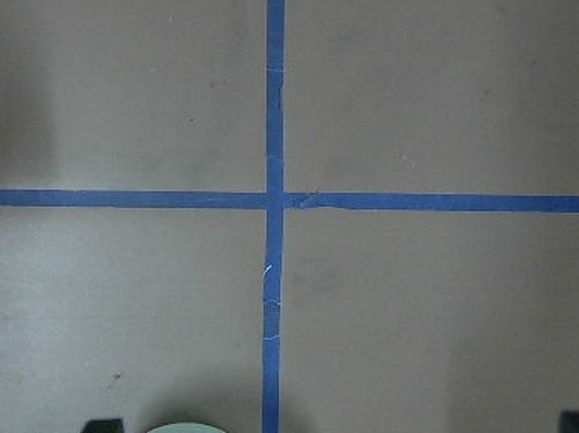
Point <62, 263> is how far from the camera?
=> approximately 42.5 centimetres
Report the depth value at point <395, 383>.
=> approximately 44.3 centimetres
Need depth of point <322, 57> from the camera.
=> approximately 40.6 centimetres
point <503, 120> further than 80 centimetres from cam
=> nope
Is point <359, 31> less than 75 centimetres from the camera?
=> yep
